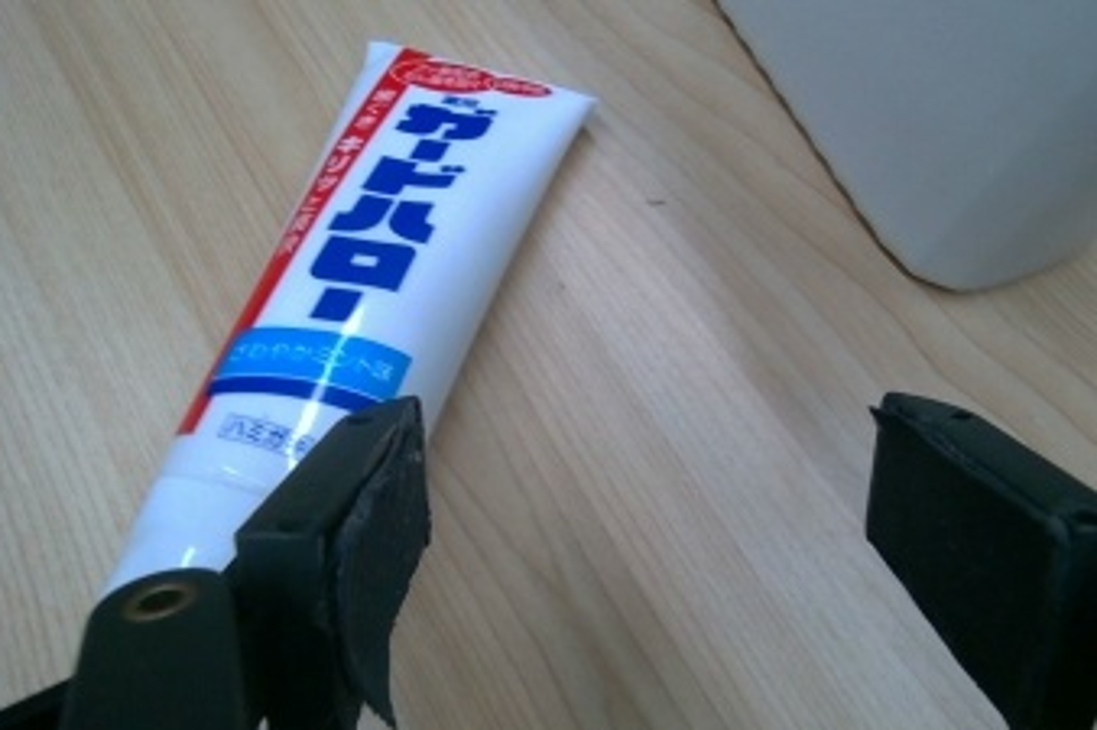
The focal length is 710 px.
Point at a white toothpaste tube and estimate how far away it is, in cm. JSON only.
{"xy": [456, 134], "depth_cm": 16.1}
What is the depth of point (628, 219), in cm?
18.3
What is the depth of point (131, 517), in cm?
14.4
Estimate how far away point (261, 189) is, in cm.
17.6
